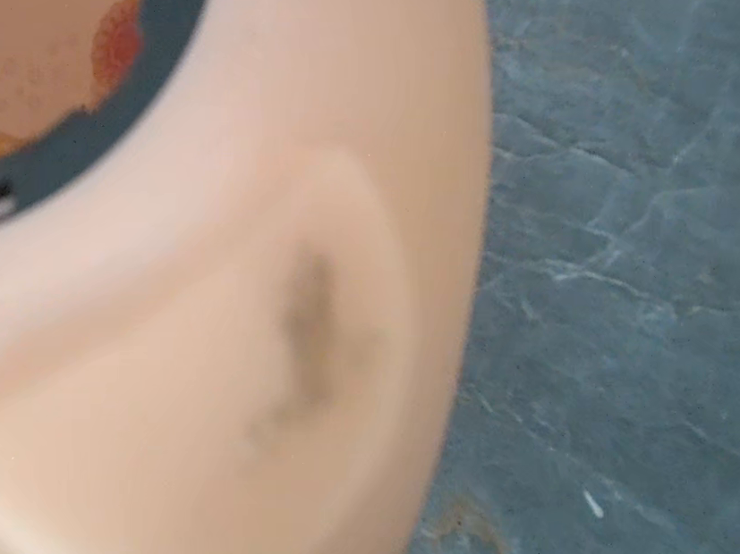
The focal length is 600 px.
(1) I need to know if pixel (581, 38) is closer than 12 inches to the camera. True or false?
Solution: True.
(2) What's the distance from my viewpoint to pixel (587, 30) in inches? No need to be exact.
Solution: Pixel (587, 30) sits about 6 inches away.
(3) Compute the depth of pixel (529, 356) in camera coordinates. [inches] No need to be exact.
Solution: Roughly 6 inches.
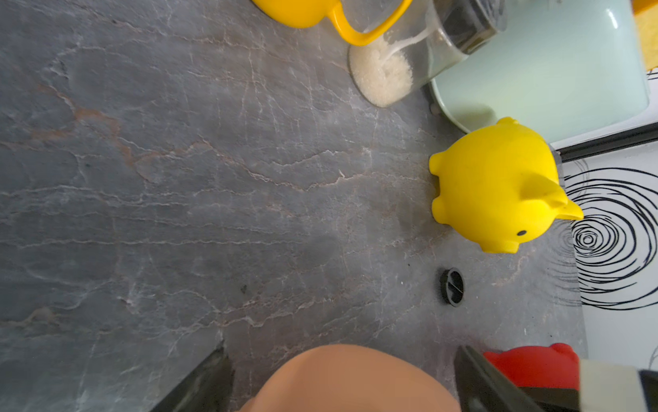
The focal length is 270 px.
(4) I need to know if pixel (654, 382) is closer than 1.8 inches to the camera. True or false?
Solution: False.
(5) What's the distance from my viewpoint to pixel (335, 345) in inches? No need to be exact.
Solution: Pixel (335, 345) sits about 7 inches away.
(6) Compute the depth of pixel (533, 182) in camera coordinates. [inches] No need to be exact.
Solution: Roughly 8 inches.
